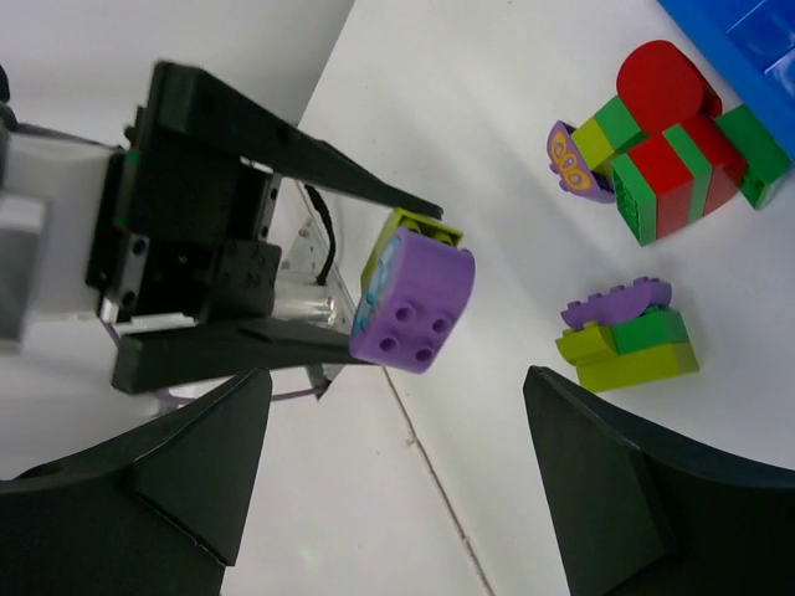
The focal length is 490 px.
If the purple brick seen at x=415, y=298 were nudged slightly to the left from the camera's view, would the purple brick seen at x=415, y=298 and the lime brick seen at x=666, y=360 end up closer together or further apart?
further apart
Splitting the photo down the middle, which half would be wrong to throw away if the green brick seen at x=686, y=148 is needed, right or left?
right
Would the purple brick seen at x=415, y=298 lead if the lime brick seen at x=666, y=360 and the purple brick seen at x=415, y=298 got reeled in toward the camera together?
yes
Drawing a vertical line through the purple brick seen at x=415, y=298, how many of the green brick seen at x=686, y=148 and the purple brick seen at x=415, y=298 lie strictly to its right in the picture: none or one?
one
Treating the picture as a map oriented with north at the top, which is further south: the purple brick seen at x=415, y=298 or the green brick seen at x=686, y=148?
the purple brick
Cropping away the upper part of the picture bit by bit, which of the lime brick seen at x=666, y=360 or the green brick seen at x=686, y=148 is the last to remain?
the lime brick
